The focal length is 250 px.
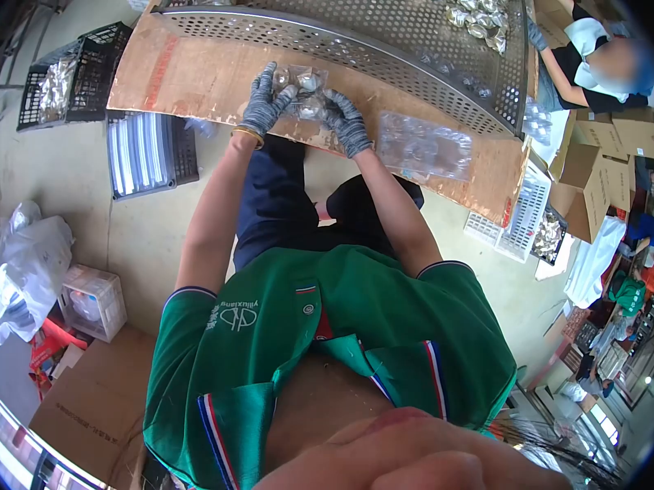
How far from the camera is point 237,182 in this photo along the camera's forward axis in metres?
0.358

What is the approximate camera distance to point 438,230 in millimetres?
1268

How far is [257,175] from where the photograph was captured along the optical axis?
481 mm

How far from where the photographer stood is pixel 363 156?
0.442 m

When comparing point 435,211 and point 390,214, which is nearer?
point 390,214

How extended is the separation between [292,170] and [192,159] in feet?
2.087

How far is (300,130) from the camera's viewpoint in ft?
1.586

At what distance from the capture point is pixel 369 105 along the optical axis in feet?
1.590

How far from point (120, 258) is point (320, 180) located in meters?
1.119

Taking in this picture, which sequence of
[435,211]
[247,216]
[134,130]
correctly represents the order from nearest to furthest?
[247,216] → [134,130] → [435,211]

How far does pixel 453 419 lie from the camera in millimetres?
147

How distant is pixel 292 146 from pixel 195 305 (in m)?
0.374

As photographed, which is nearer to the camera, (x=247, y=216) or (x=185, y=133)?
(x=247, y=216)

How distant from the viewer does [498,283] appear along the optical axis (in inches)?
56.80

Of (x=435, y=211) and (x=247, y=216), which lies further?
(x=435, y=211)

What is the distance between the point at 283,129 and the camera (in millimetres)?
473

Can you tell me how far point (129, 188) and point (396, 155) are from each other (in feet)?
2.854

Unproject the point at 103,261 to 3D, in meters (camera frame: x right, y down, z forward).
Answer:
(-1.211, 0.082, 0.968)

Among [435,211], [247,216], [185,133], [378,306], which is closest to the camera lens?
[378,306]

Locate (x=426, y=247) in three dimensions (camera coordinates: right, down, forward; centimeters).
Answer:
(16.6, 0.3, 39.9)

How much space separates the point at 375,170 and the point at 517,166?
1.796 feet

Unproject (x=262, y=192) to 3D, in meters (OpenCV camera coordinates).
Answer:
(-0.126, -0.103, 0.478)

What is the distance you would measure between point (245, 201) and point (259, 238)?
0.085 m
